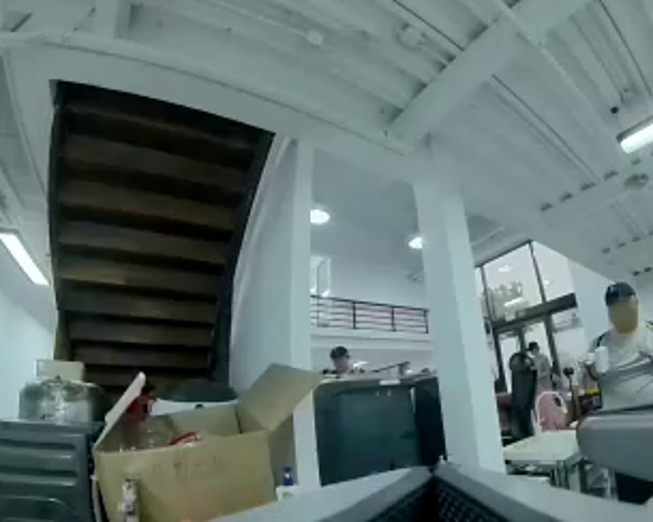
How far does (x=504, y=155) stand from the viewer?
7.093 ft

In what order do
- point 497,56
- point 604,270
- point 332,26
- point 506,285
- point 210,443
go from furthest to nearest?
point 506,285 > point 604,270 > point 332,26 > point 497,56 > point 210,443

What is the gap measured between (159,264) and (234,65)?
142.7cm

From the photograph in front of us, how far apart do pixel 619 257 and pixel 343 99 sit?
4285mm

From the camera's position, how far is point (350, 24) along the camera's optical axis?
1.468 metres

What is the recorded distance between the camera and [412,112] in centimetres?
184.5

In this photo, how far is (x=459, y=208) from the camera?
1974 millimetres

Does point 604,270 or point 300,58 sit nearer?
point 300,58

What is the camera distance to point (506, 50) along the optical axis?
1286mm

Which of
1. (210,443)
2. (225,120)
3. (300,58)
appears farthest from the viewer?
(225,120)

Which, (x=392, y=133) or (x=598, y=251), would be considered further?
(x=598, y=251)

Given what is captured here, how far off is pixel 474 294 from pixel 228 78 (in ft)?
5.574

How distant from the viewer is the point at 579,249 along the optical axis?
3119mm

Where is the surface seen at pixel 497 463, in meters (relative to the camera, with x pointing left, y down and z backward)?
(-0.839, 1.046, -1.293)

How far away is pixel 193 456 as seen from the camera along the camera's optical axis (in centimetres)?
86.8

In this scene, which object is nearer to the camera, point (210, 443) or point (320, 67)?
point (210, 443)

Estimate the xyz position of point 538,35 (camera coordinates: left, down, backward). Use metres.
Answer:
(-0.874, -1.091, -1.151)

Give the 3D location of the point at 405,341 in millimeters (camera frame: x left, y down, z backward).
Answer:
(-1462, 1515, -5856)

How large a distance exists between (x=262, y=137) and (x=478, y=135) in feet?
4.619

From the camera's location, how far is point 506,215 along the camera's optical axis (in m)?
2.521

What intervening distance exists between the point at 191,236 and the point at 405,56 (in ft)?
5.737

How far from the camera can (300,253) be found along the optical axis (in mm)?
1600

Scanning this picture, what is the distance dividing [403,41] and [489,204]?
57.38 inches
